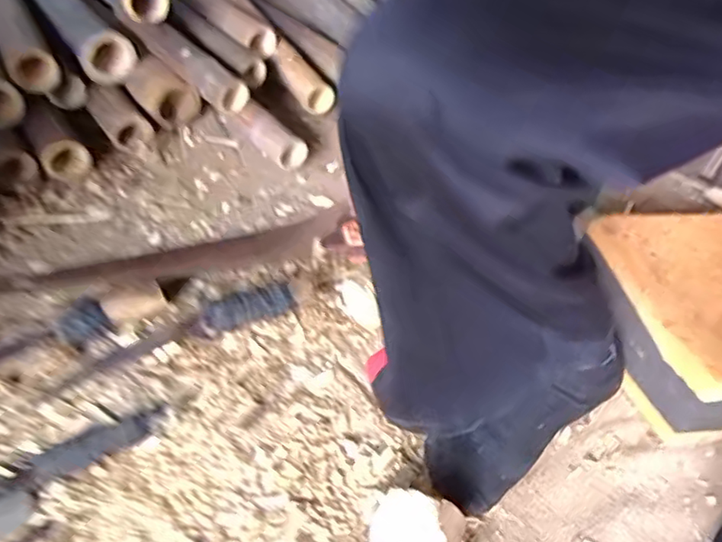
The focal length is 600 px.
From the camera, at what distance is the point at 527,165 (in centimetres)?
32.3

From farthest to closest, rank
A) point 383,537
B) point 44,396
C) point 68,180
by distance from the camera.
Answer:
point 68,180 > point 44,396 > point 383,537

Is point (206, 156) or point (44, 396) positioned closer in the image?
point (44, 396)

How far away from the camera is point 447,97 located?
301mm

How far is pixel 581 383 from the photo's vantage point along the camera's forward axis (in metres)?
0.560

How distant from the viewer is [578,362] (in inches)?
21.27

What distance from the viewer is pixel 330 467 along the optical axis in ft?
1.854

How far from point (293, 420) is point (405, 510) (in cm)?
15.2

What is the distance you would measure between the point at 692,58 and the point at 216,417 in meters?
0.497

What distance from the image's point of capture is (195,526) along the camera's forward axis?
1.727 feet

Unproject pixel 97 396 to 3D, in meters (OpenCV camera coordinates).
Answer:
(-0.265, 0.126, 0.610)

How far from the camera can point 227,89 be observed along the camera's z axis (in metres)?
0.836

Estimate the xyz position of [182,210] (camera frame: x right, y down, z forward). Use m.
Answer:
(-0.243, -0.083, 0.824)

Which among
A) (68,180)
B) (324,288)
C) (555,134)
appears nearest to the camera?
(555,134)

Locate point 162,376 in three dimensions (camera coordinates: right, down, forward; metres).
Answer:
(-0.206, 0.110, 0.630)

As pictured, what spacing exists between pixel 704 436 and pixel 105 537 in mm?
571

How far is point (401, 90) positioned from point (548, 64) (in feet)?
0.251

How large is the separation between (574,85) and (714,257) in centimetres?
44.8

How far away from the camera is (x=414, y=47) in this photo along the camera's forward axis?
29.2 centimetres

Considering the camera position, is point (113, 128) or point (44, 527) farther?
point (113, 128)

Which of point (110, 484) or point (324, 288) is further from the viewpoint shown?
point (324, 288)

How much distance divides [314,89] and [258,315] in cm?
43.7

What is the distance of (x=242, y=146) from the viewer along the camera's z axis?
3.056 ft
